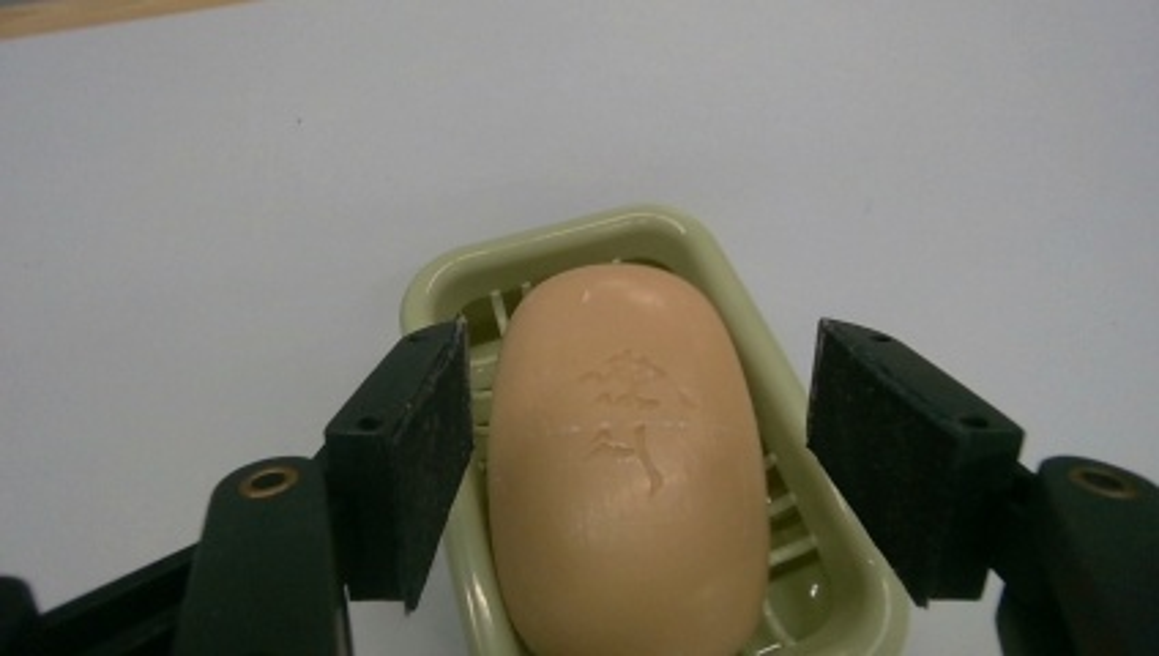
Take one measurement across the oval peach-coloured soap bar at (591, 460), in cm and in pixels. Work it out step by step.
Physical size ~ 5.4 cm
Edges: (490, 460), (761, 460)
Size in the image = 761 - 490 = 271 px
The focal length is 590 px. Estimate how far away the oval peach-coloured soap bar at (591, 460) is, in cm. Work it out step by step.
Distance from the camera = focal length * physical size / size in the image = 590 * 5.4 / 271 = 11.8 cm
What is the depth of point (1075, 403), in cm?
16.7
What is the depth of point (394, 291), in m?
0.186
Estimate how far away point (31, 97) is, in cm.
23.1
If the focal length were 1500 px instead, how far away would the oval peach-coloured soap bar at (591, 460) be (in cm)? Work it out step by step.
Distance from the camera = focal length * physical size / size in the image = 1500 * 5.4 / 271 = 29.9 cm
